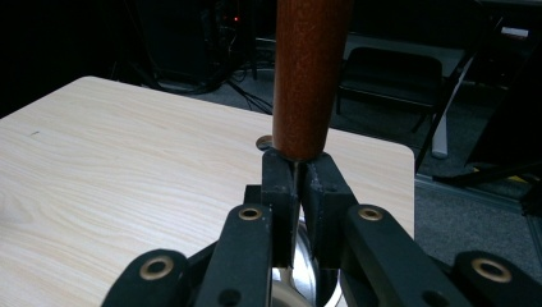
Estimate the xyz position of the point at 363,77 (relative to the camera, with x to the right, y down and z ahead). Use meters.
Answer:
(0.353, -0.289, 1.041)

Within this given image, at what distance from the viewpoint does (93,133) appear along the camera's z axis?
514 millimetres

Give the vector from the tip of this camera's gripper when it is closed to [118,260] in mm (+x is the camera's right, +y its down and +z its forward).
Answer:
(-197, 124, 230)

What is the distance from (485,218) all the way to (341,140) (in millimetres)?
928

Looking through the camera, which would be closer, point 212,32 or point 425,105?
point 425,105

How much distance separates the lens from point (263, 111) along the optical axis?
151.0 cm

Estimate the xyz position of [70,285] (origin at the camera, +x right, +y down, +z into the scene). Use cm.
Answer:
(-23.1, 15.3, 32.0)

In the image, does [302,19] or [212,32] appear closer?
[302,19]

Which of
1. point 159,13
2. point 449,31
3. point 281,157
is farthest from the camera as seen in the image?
point 159,13

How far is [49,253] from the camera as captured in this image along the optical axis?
34.7cm

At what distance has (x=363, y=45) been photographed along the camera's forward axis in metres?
1.235

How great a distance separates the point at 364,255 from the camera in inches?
2.47

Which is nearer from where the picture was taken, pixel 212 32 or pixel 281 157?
pixel 281 157

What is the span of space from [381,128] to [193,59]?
41.74 inches

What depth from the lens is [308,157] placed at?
0.096 metres

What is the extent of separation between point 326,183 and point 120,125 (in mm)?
545

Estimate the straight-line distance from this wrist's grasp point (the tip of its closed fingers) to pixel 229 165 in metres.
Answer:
0.354

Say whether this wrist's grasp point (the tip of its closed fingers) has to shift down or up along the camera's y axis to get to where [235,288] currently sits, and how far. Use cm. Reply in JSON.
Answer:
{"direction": "down", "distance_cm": 1.6}

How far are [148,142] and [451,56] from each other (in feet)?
3.932

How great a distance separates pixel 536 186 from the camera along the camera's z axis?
106.8 centimetres

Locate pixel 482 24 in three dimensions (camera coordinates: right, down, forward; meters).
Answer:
(0.626, -0.381, 0.811)

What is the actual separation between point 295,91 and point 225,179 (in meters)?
0.366

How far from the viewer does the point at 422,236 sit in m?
0.998

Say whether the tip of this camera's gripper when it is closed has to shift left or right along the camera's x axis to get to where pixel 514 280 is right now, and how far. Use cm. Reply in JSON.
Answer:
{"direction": "right", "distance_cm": 3.9}

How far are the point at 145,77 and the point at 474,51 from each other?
146.5cm

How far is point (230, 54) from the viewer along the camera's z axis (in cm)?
167.2

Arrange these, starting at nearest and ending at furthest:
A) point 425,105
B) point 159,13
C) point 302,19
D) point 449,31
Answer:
point 302,19
point 449,31
point 425,105
point 159,13
